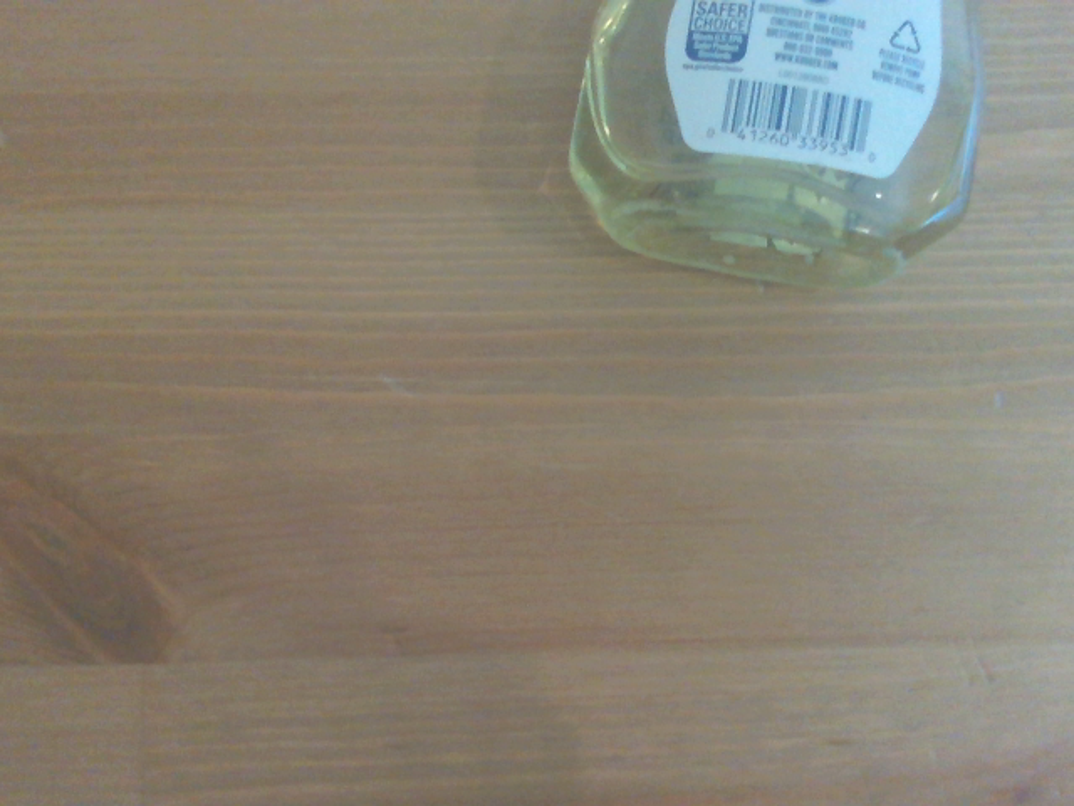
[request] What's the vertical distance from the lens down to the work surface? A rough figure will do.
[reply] 209 millimeters
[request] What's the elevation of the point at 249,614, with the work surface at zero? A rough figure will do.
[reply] 0 millimeters
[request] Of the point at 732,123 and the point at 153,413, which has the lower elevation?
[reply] the point at 153,413
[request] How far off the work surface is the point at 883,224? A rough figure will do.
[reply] 33 millimeters
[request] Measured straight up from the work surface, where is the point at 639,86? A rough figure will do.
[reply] 30 millimeters
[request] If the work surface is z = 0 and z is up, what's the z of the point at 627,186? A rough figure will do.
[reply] 28 millimeters
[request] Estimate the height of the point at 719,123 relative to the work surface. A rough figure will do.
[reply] 36 millimeters
